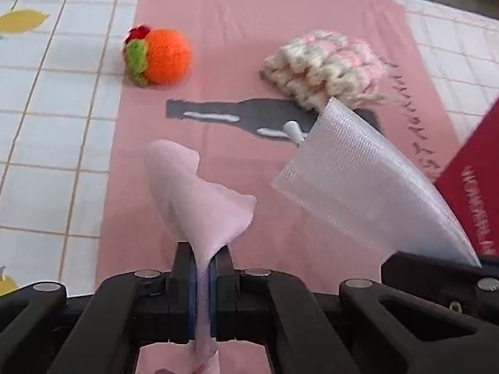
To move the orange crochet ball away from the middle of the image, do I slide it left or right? Left.
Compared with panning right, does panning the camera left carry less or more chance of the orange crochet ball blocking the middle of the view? More.
